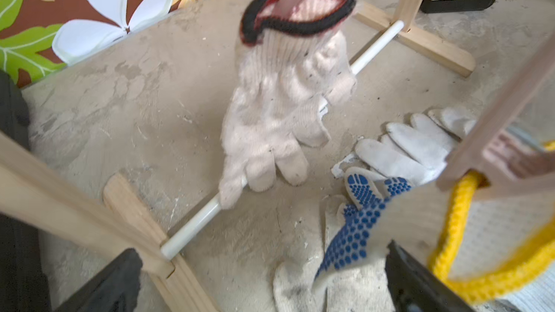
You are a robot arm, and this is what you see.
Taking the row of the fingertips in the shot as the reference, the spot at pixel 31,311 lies below it.
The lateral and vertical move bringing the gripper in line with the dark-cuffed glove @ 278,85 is 0.3 inches right and 1.4 inches up.
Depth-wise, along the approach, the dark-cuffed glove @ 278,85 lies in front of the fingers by 3.3 inches.
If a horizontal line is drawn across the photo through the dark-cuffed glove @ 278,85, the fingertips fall below it.
